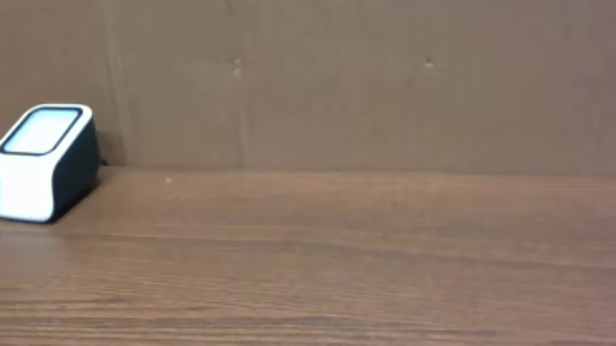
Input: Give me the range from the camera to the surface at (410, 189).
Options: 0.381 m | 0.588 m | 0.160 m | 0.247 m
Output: 0.588 m
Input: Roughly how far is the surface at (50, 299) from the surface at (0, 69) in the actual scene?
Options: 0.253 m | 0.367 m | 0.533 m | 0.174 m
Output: 0.367 m
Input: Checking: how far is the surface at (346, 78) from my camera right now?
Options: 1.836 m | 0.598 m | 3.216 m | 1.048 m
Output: 0.598 m
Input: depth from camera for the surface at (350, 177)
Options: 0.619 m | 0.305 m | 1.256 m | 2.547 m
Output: 0.619 m
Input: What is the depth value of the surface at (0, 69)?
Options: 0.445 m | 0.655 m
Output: 0.655 m
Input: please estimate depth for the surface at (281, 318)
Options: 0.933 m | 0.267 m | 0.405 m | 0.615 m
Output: 0.405 m
